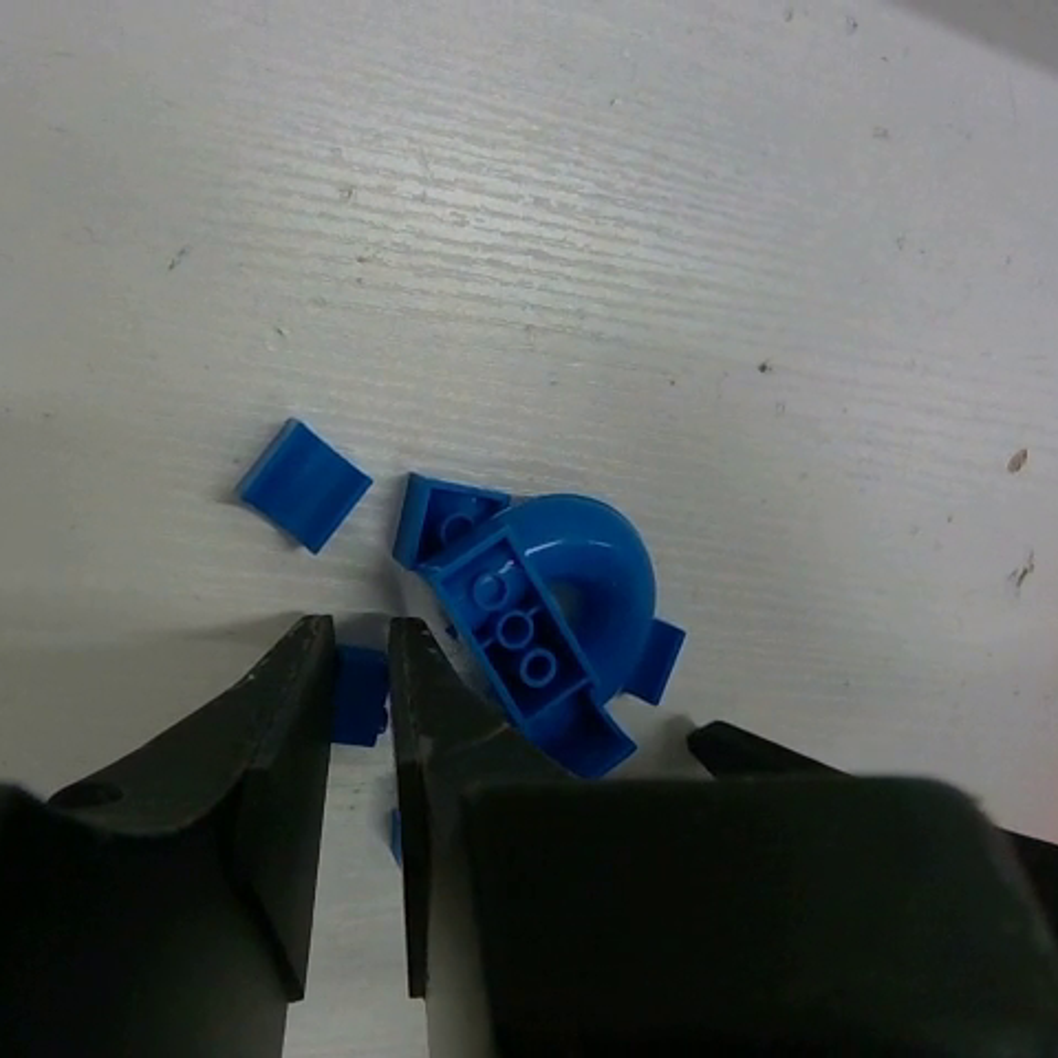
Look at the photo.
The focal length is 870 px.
Can you estimate how wide the flat blue square tile actually is? Give it in cm.

about 1.7 centimetres

Estimate how far from the lens the flat blue square tile is. Give it in cm.

about 14.1 centimetres

